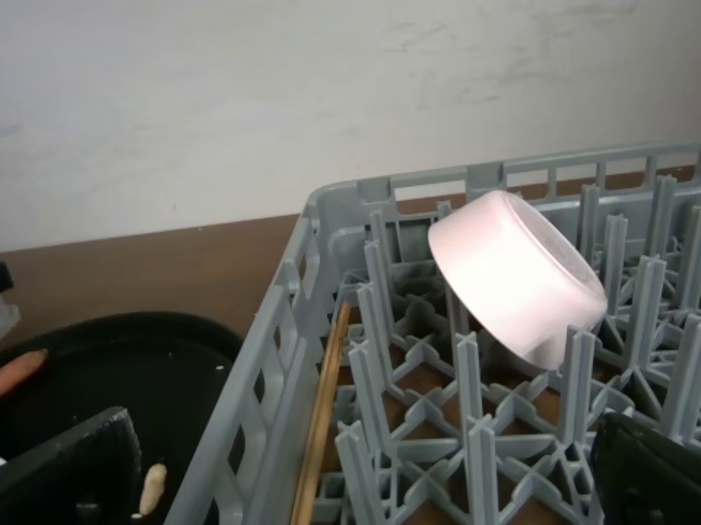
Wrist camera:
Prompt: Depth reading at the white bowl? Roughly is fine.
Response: 25cm.

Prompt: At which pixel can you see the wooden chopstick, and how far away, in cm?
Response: [326, 409], 30cm

